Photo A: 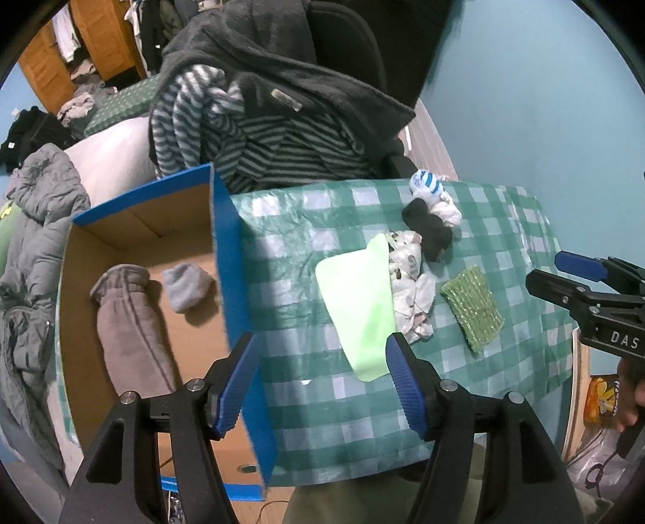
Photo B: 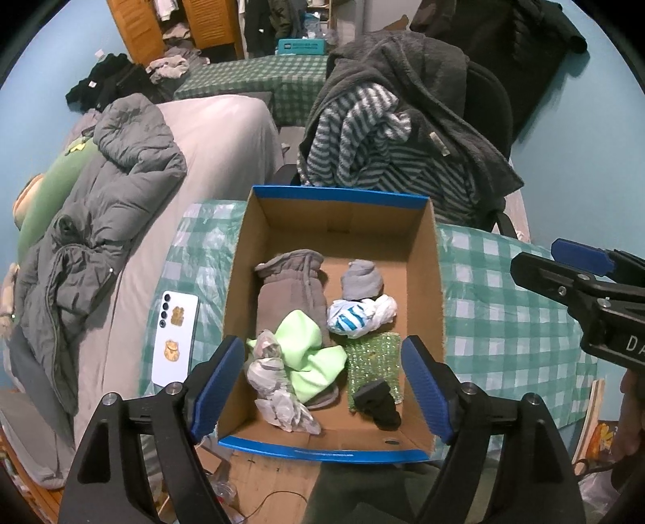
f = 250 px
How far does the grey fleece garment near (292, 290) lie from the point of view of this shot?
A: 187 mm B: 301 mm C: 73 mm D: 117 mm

B

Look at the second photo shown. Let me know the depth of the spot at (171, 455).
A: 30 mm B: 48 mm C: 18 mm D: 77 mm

B

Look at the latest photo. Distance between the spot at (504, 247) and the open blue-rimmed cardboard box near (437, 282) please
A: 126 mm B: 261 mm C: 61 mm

B

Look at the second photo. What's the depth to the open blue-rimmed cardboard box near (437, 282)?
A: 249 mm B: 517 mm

A

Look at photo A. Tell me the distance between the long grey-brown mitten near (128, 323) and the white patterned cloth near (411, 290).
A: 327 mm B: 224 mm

A

